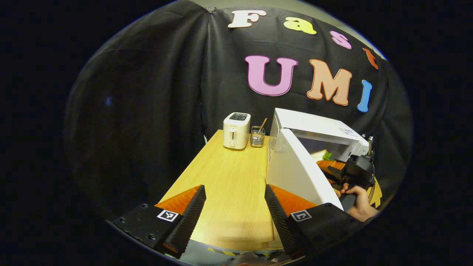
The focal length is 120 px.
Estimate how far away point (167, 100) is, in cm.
50.5
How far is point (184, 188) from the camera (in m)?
0.357
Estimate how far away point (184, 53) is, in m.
0.481
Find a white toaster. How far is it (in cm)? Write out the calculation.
Pixel: (237, 120)
Edge pixels: (222, 129), (249, 131)
Size in pixels = sqrt((249 - 222)^2 + (131 - 129)^2) = 27 px
Real size ≈ 13.3 cm
Depth = focal length * real size / size in pixels = 120 * 13.3 / 27 = 59.1 cm
